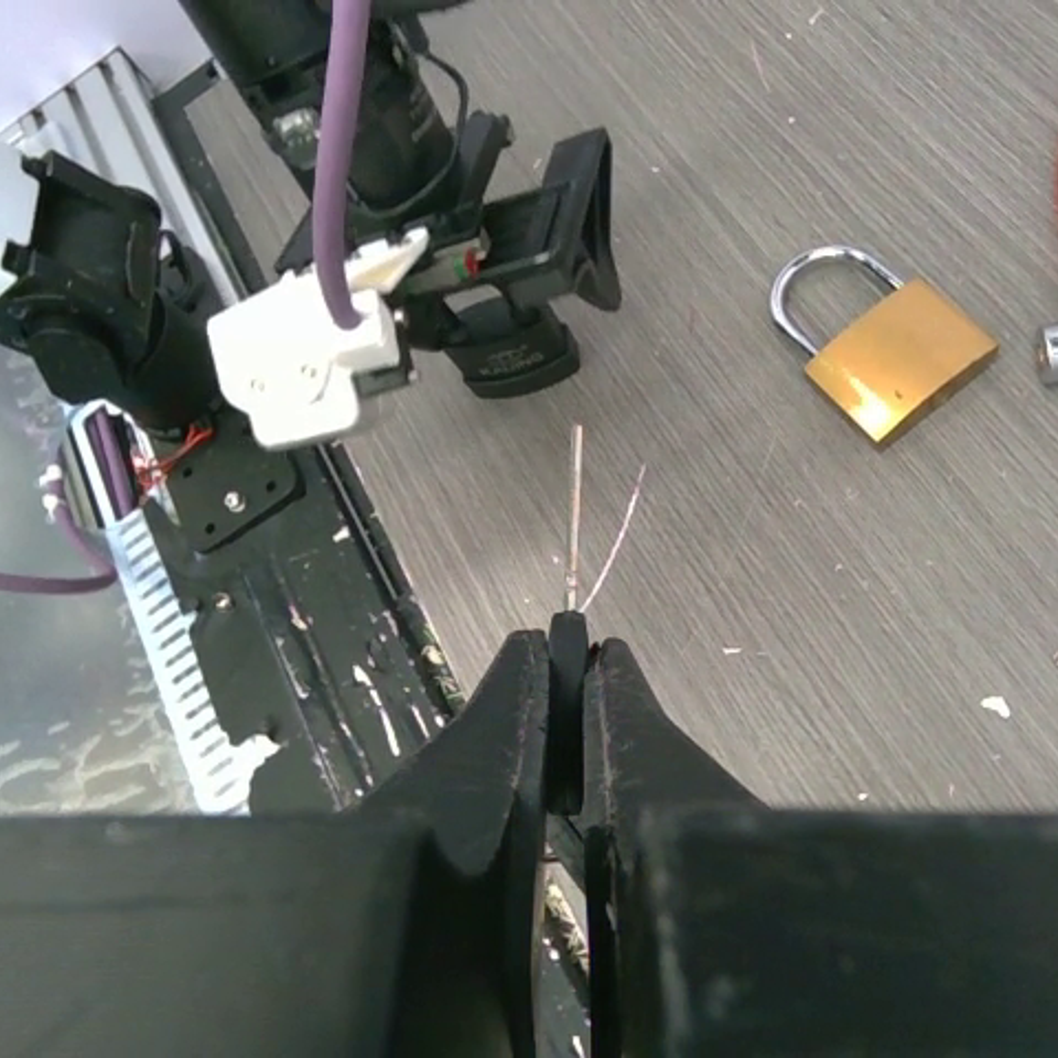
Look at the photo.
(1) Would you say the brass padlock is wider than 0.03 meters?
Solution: yes
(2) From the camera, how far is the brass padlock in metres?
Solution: 0.412
